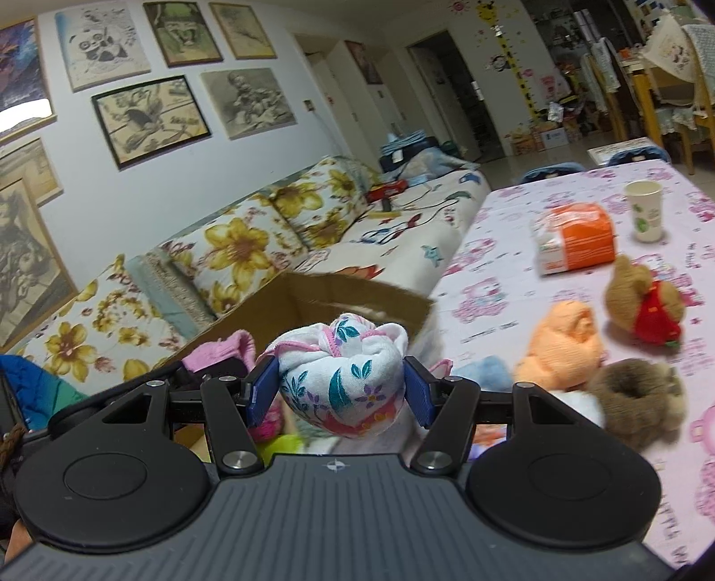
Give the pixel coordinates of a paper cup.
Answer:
(644, 217)

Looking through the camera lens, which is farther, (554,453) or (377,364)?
(377,364)

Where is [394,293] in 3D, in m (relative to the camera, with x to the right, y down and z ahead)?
(0.047, -0.006, 0.277)

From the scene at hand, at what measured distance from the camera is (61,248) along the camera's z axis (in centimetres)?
88.6

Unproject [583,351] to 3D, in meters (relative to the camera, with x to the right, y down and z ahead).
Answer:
(0.183, 0.037, 0.199)

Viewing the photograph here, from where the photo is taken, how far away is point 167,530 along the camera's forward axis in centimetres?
4.0

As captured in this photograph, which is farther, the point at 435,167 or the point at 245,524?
the point at 435,167

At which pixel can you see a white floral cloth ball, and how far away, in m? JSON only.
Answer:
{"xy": [342, 376], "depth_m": 0.118}

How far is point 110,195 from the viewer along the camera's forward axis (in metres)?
1.058

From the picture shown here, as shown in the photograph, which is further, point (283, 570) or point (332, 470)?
point (332, 470)

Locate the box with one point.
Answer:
[340, 300]

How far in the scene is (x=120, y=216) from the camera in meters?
1.089

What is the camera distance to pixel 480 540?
0.039 meters

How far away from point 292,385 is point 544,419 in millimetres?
91

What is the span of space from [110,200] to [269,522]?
140.9 cm

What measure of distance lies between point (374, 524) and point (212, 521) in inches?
1.01

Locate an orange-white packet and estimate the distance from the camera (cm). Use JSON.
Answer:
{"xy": [574, 244], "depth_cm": 32.9}

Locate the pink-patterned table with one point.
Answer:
[514,286]

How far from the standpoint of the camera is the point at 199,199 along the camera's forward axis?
138.9 cm

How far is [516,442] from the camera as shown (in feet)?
0.198

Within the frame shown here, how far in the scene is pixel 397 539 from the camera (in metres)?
0.040

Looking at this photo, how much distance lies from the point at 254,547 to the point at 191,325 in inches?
41.95
